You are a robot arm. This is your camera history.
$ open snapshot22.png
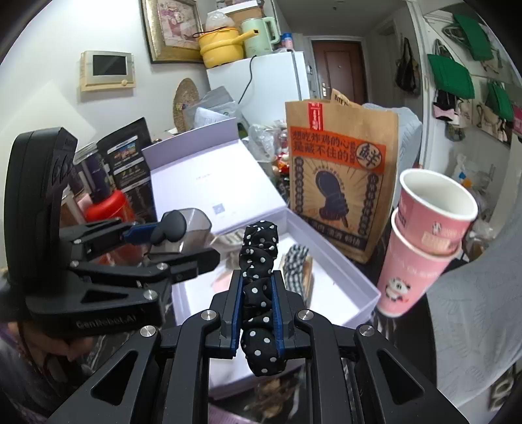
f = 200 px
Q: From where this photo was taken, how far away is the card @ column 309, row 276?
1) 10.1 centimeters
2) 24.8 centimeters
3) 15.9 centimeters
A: 2
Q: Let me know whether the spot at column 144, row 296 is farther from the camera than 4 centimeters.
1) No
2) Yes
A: 2
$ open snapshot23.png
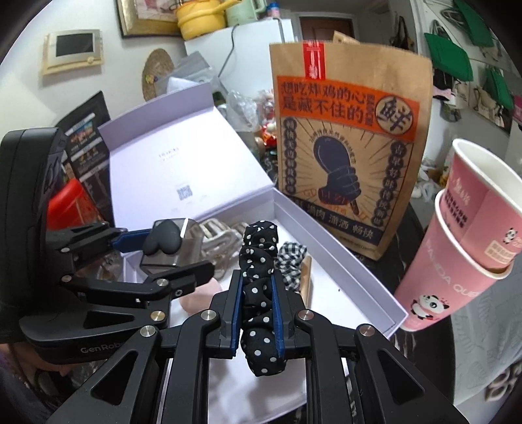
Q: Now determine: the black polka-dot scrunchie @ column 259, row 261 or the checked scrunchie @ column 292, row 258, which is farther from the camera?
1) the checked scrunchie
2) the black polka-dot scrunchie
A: 1
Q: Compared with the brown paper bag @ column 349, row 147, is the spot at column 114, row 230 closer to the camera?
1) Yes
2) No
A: 1
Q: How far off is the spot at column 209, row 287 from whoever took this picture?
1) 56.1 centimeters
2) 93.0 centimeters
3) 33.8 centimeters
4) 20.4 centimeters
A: 4
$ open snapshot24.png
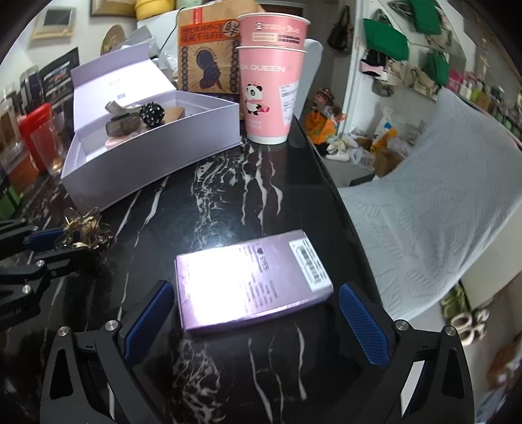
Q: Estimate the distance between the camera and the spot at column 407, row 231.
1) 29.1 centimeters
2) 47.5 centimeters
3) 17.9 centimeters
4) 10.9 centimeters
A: 2
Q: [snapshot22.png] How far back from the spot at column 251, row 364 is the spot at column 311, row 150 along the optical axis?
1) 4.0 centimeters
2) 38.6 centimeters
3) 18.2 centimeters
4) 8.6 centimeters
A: 3
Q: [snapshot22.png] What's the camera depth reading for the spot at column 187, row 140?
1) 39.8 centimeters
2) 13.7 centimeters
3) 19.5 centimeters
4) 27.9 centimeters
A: 1
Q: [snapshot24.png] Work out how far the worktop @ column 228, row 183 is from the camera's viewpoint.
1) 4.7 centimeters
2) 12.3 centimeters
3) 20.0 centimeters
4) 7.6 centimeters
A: 3
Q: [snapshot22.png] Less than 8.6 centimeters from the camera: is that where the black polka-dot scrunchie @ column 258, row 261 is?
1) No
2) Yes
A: 1
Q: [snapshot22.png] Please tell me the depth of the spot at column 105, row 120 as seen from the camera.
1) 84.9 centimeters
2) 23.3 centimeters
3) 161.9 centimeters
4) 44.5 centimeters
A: 4
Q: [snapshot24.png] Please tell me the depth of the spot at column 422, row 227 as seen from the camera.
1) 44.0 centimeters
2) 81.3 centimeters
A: 1
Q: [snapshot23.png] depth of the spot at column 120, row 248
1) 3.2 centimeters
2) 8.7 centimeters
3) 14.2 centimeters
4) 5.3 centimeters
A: 3
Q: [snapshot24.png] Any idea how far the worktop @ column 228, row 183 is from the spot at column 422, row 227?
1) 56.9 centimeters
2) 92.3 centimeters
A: 1
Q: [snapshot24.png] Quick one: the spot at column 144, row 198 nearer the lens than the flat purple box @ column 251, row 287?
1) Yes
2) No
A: 2
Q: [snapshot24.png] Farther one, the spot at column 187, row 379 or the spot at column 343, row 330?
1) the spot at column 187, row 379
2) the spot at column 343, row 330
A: 2
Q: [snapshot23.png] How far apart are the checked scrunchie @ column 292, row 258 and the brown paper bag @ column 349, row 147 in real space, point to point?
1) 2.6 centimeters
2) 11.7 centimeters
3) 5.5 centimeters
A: 2
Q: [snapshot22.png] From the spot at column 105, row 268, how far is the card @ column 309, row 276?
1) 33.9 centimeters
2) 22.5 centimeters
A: 2
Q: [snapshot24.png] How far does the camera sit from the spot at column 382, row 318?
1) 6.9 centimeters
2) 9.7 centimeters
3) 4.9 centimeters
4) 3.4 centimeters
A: 1
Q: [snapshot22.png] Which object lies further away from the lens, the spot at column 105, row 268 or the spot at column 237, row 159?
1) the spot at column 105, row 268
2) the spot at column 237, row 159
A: 2
